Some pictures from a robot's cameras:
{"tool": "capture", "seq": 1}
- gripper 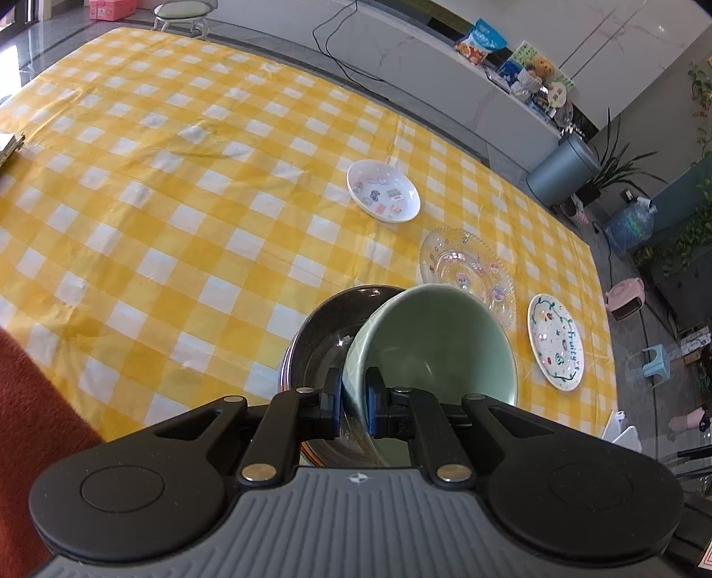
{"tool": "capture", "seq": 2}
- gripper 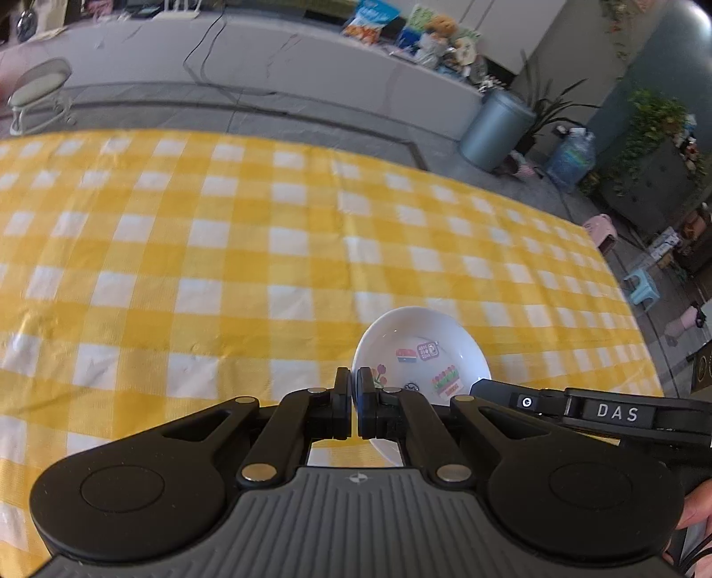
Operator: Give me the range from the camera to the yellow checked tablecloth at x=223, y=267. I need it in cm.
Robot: approximately 21.4 cm
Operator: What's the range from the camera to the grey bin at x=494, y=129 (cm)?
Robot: approximately 128.1 cm
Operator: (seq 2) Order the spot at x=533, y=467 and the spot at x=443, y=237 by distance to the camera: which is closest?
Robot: the spot at x=533, y=467
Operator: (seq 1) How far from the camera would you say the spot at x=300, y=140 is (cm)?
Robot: approximately 37.1 cm
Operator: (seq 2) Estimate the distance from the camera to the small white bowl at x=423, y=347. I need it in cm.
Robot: approximately 18.6 cm
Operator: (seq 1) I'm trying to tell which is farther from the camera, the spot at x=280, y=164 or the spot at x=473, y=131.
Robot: the spot at x=473, y=131
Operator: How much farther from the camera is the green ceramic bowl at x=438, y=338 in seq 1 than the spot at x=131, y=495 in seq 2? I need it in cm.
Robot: 12.6 cm
